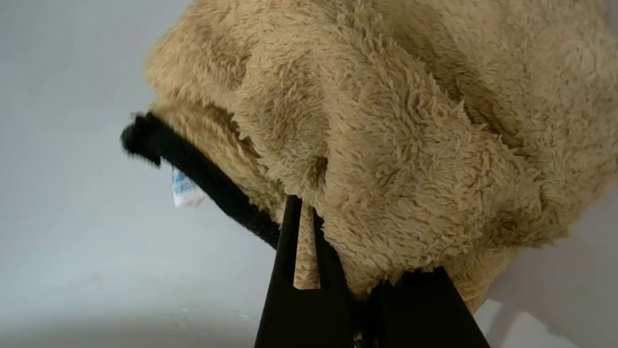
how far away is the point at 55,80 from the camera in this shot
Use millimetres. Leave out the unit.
145
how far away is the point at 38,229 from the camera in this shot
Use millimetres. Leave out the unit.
162
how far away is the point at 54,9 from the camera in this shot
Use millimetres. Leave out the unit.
137
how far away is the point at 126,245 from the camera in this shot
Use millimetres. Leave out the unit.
160
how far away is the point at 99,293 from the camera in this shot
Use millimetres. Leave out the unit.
163
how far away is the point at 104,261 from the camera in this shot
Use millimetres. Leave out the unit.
162
